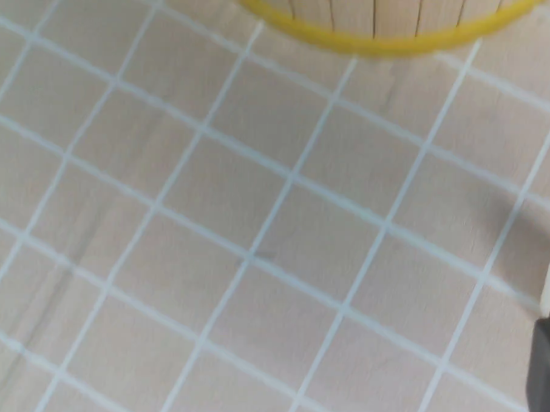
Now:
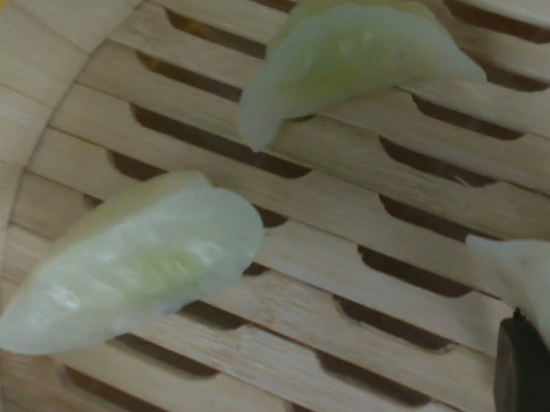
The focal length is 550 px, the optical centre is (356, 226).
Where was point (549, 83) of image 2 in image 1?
out of view
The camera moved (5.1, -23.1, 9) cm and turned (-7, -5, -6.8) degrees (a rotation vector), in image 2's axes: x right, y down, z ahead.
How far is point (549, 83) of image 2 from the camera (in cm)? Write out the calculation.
Same point in image 1: out of view, so can't triangulate
Depth by eye ~ 14.8 cm
